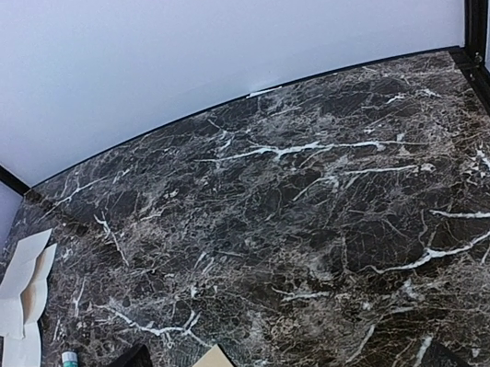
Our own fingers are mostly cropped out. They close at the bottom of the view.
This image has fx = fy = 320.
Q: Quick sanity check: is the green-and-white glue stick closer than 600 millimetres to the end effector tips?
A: Yes.
